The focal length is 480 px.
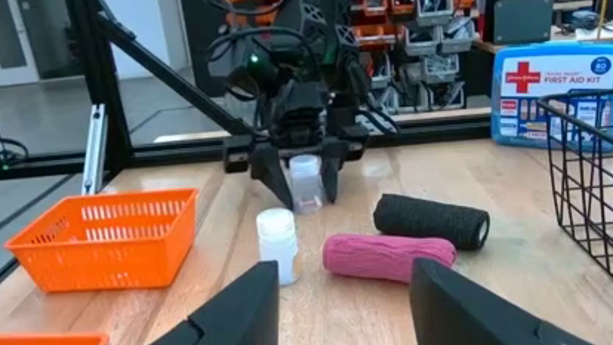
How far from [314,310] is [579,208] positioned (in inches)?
11.96

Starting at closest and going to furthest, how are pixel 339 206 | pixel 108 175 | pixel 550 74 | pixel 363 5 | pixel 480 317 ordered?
pixel 480 317
pixel 339 206
pixel 550 74
pixel 108 175
pixel 363 5

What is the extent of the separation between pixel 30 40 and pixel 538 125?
468.8cm

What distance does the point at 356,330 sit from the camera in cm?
34.5

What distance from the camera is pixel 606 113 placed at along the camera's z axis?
0.608 metres

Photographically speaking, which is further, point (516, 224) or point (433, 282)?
point (516, 224)

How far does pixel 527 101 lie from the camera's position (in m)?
0.656

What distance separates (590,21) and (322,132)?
2.672 meters

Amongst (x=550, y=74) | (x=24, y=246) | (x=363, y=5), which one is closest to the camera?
(x=24, y=246)

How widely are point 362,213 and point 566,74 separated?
0.330m

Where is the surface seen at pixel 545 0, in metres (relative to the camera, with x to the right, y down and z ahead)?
(1.081, -0.774, 2.241)

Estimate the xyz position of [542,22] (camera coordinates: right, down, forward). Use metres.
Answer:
(1.078, -0.680, 2.257)

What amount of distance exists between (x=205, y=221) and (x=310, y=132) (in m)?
0.161

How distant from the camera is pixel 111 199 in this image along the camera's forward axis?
493mm

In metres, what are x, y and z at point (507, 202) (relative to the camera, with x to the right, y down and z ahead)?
(0.216, 0.033, 0.522)

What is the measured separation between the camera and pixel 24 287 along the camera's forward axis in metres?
0.445

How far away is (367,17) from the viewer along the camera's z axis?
8.801 ft

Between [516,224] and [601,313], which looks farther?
[516,224]

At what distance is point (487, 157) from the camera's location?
65.2 centimetres

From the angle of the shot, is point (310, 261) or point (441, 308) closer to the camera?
point (441, 308)

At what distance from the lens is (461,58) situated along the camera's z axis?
244.6 cm

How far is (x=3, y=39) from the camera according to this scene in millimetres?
4226

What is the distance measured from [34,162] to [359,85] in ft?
1.771
